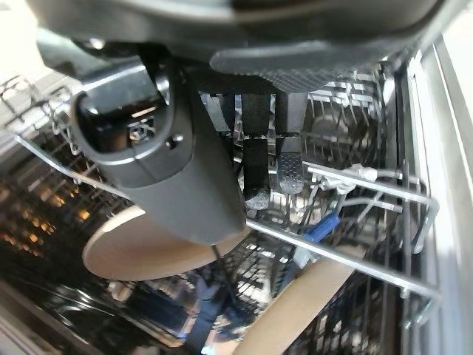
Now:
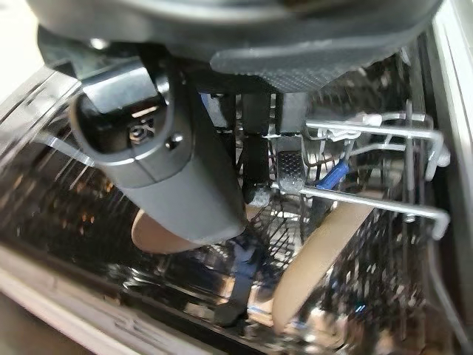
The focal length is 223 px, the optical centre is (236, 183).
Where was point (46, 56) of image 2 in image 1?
on the gripper
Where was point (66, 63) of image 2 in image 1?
on the gripper
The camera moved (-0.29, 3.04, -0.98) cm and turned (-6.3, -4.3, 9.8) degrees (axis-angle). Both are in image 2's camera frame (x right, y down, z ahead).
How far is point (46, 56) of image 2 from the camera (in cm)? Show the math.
Match in image 1: it moves with the camera, so can't triangulate
Estimated depth ≈ 5.5 cm
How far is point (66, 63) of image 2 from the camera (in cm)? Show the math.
Match in image 1: it moves with the camera, so can't triangulate
Estimated depth ≈ 5.6 cm
